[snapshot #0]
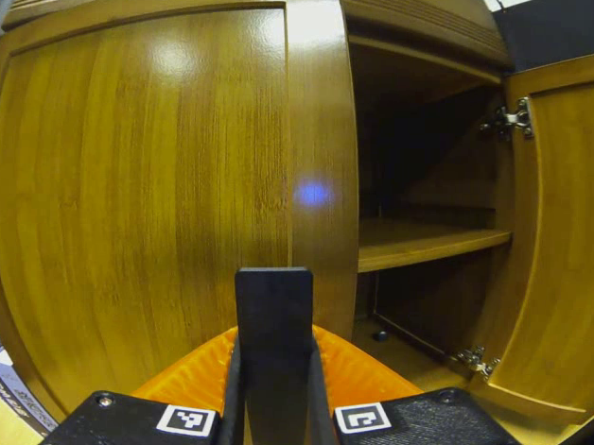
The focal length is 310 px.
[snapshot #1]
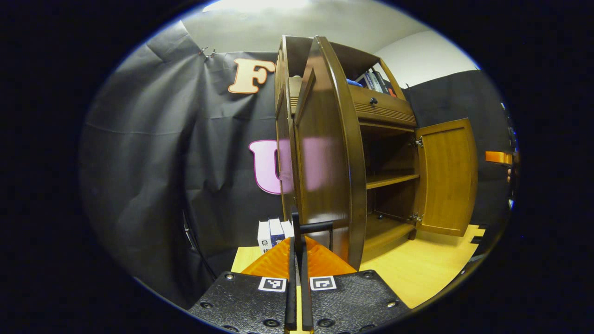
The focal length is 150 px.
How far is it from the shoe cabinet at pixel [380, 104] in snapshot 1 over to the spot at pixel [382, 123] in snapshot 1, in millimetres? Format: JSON {"answer_mm": 85}
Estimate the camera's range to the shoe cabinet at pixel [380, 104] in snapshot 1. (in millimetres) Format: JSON {"answer_mm": 411}
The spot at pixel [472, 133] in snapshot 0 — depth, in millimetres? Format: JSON {"answer_mm": 345}
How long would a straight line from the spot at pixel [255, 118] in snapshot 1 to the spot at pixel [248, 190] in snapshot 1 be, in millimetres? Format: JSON {"answer_mm": 407}
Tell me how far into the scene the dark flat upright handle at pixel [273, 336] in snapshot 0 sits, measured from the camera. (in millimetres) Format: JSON {"answer_mm": 118}
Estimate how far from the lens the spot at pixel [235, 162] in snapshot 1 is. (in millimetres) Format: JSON {"answer_mm": 660}
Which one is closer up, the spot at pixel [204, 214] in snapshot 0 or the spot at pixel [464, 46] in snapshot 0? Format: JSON {"answer": "spot at pixel [204, 214] in snapshot 0"}
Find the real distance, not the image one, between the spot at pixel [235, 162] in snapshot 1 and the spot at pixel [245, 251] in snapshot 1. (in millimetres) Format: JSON {"answer_mm": 509}
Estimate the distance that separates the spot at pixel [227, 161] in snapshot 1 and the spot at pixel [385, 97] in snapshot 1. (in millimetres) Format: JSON {"answer_mm": 738}
